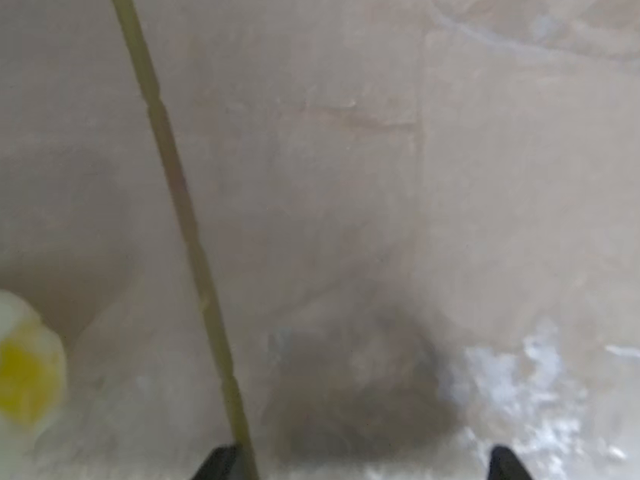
What's the range from the camera to the spot at pixel (48, 101)?
11.0 cm
For this image, determine the depth of the spot at pixel (203, 386).
11.4 cm
How far into the scene is the spot at pixel (632, 157), counting from the camera?
9.8 cm
From where this photo was taken, how far away is the spot at pixel (529, 147)?
10.1 cm
Give the depth of the spot at pixel (366, 205) relative to the camera.
10.6 cm
Tell me how far it is between the spot at pixel (48, 101) and the spot at pixel (632, 157).
12.1 cm
distance from camera to the spot at pixel (485, 287)?
10.5 cm
